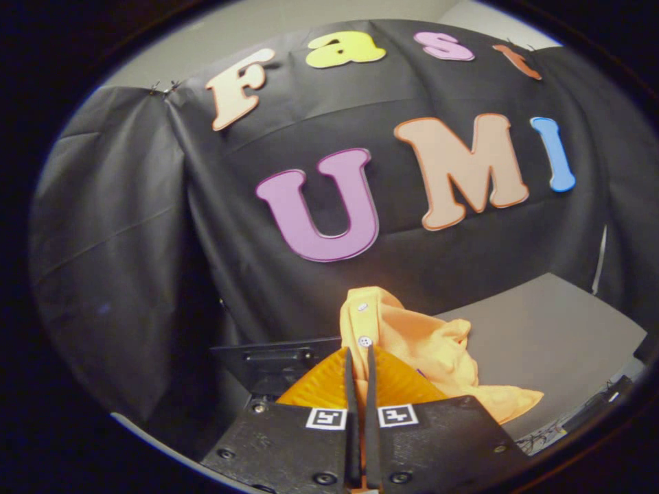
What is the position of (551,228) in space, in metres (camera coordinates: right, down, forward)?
(0.638, -0.076, 0.413)

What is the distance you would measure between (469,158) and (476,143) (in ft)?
0.184

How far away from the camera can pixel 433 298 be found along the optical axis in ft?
1.828

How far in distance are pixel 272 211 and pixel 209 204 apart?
7.92 inches

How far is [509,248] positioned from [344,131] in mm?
547

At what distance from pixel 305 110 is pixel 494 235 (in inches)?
23.96

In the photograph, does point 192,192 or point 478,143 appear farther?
point 192,192

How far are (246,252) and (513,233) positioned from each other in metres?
0.750

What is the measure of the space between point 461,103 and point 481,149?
0.156m

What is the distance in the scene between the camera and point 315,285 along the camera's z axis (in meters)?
0.627

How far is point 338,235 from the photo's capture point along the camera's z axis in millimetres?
566

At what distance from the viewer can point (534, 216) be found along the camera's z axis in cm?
41.8

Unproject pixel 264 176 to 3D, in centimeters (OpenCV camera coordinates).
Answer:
(-17.5, -21.0, 55.0)

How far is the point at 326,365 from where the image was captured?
0.358 ft

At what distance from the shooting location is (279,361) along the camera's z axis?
0.386m

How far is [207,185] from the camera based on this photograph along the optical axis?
56.9 centimetres

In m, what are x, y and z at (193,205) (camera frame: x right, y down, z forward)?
(-0.410, -0.142, 0.571)

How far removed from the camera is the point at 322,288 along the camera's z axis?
0.625 meters

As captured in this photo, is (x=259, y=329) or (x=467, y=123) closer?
(x=467, y=123)

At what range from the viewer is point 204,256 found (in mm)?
614

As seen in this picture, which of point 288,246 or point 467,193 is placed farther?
point 288,246
